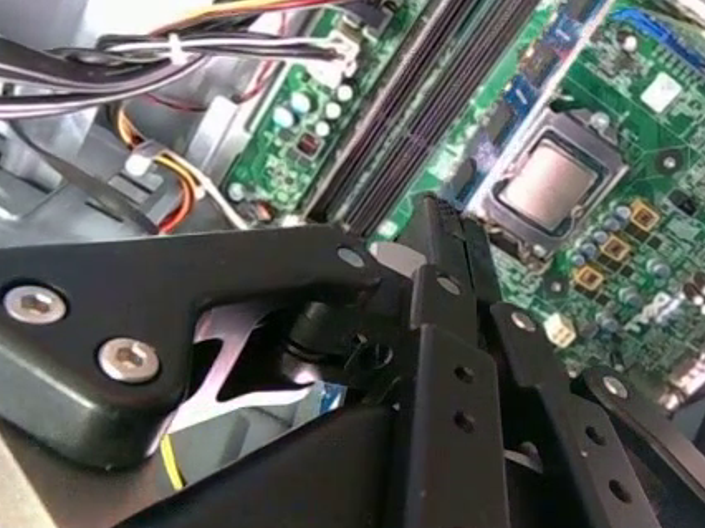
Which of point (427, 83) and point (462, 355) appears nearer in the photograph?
point (462, 355)

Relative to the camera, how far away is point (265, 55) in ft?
0.742

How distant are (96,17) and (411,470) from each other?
27.6 centimetres

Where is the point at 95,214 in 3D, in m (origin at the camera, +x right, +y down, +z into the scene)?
(-0.091, -0.017, 0.238)

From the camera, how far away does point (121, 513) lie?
7.1 centimetres

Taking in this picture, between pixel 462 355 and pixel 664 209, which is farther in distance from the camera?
pixel 664 209

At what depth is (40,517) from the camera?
2.72 inches

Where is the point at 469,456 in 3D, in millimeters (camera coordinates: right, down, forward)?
(14, 23, 78)

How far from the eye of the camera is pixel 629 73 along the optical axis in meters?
0.260

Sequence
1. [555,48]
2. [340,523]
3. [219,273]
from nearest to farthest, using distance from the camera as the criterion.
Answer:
[340,523], [219,273], [555,48]

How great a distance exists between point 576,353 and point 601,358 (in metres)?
0.014

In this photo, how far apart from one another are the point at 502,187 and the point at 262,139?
0.348 feet

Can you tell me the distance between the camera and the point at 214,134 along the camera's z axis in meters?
0.295

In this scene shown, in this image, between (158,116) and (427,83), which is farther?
(158,116)

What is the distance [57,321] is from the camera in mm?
76

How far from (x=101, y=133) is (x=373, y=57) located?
0.369 feet

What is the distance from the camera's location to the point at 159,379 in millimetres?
76

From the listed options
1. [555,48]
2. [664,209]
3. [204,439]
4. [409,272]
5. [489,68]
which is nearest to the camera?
[409,272]

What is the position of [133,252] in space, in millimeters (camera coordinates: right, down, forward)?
(-30, -2, 94)

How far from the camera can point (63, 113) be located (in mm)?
224

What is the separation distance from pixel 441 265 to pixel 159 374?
71 mm

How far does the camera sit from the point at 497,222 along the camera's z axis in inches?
11.46

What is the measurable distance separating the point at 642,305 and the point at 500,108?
168 mm
